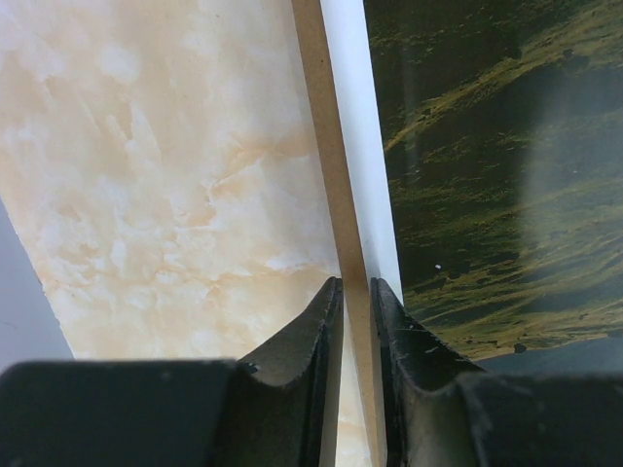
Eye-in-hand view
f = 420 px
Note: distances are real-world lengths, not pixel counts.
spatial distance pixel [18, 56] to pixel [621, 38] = 0.206m
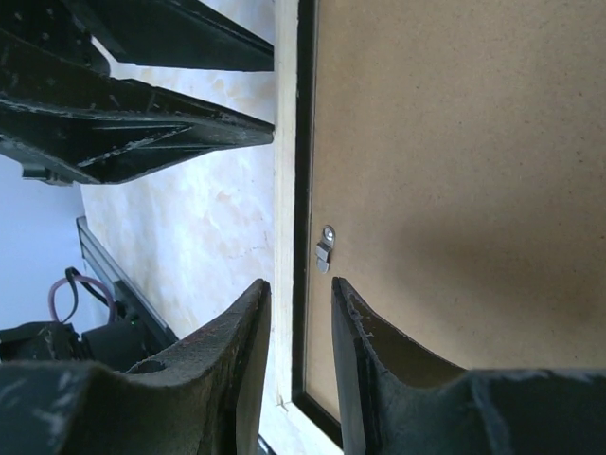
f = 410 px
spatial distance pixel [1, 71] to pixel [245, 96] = 0.127m
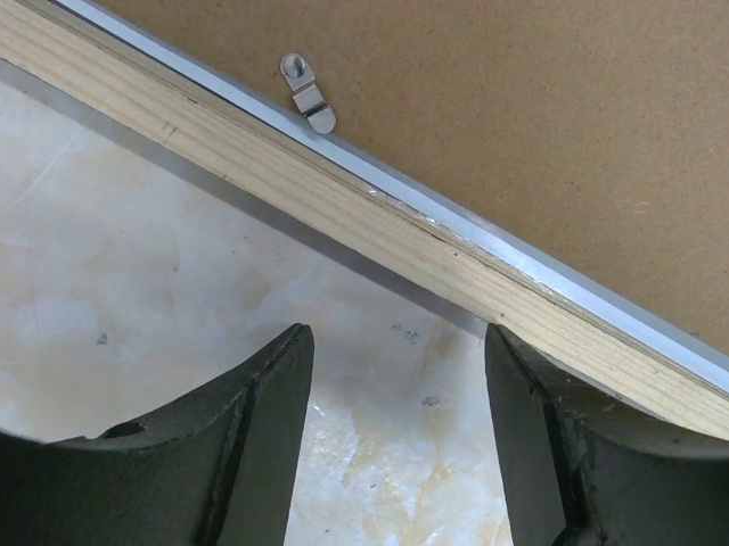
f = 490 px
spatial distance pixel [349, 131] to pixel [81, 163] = 0.082m
